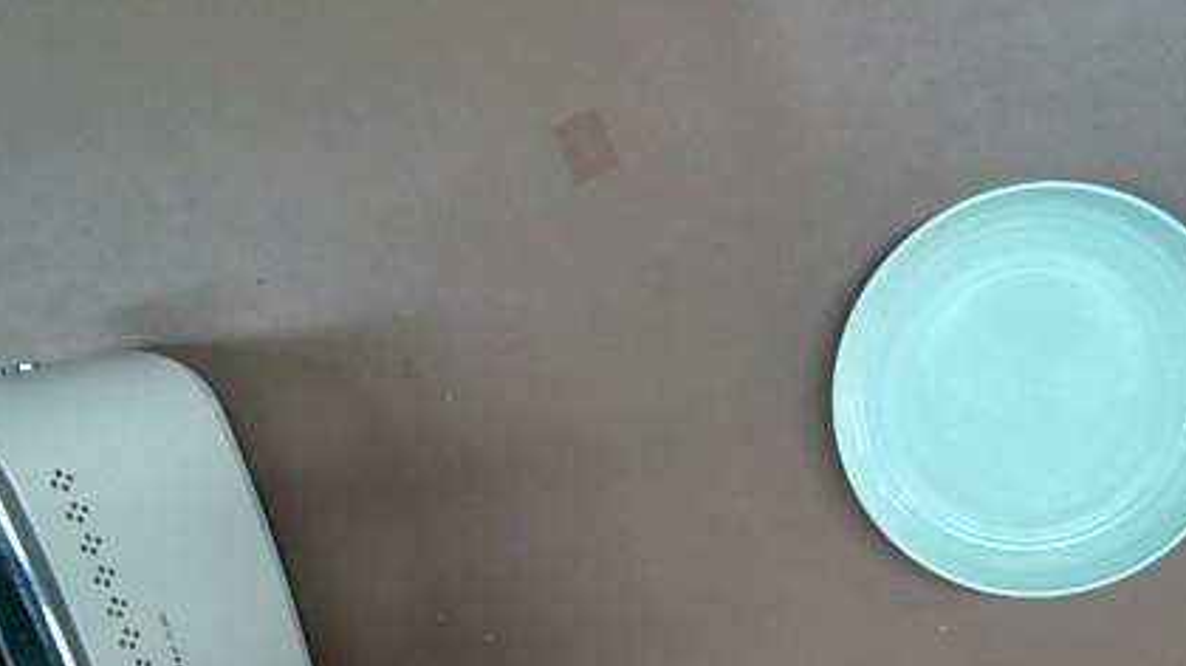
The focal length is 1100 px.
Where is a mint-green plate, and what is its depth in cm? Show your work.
Location: (1043, 365)
Endpoints: (955, 210), (1134, 569)
Size in the image = sqrt((1134 - 955)^2 + (569 - 210)^2) = 401 px
Real size: about 19.6 cm
Distance = focal length * real size / size in the image = 1100 * 19.6 / 401 = 53.8 cm
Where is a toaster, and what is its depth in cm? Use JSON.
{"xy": [46, 585], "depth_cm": 38.9}
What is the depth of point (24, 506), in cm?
38.8
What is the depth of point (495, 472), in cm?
55.6
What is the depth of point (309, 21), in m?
0.516
